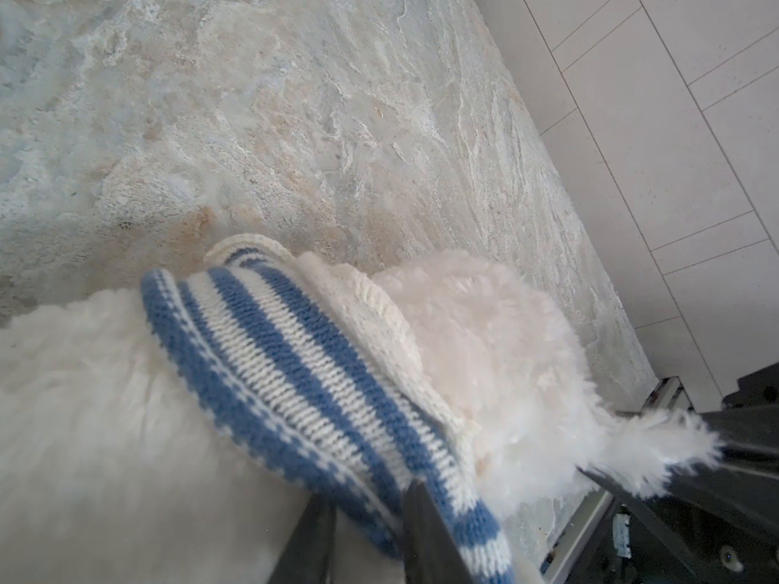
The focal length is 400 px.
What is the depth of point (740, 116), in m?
0.499
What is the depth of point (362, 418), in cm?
9.2
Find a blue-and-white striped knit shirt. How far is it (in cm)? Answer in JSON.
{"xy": [279, 377], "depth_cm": 8.9}
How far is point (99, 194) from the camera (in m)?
0.225
